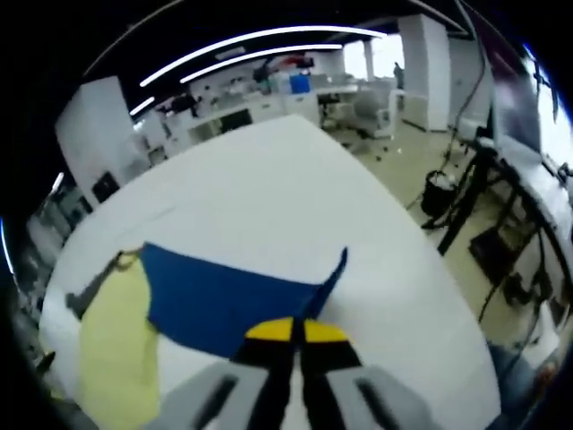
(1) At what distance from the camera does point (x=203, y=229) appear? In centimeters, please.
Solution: 32.7
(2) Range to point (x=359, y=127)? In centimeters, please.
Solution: 176.6
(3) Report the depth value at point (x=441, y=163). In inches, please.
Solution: 67.2
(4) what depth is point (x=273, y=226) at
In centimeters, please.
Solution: 29.7
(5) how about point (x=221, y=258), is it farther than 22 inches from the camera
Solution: no
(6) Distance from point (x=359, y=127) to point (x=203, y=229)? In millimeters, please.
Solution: 2062
